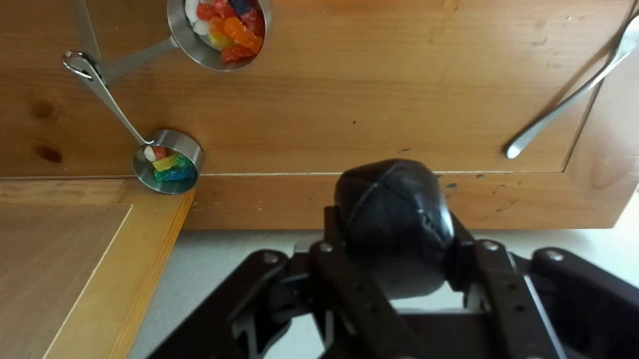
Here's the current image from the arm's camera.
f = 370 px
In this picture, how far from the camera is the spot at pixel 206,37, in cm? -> 29.2 cm
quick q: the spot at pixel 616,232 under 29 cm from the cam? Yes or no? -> no
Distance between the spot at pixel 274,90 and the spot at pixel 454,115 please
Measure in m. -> 0.165 m
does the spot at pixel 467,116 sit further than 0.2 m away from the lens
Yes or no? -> yes
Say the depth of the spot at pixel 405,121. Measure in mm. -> 340 mm
